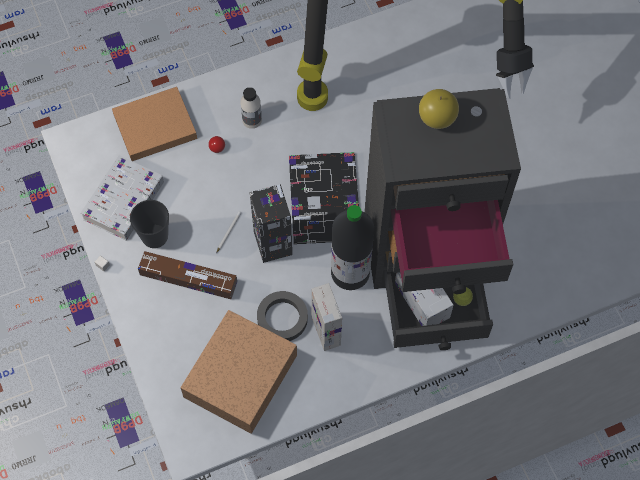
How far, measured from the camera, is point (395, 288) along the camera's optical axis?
8.902 ft

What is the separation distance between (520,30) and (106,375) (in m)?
1.527

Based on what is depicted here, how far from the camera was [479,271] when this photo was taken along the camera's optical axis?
2.335m

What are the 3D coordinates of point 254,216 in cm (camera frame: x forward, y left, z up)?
(264.6, 14.2, 5.1)

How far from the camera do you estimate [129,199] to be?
2787mm

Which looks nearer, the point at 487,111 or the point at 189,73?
the point at 487,111

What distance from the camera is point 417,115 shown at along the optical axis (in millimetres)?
2324

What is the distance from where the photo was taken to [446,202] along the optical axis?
7.687ft

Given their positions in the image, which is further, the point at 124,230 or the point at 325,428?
the point at 325,428

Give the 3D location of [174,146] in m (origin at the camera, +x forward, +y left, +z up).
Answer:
(2.881, 0.344, 0.221)

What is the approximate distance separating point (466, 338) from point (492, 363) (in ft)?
2.573

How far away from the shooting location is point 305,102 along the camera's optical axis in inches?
114.08

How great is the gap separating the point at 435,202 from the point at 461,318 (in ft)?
1.423

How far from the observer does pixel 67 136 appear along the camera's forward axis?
2895mm

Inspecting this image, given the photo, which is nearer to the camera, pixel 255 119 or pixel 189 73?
pixel 255 119

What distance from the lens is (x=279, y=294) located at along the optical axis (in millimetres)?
2700

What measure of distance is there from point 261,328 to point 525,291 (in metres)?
0.602
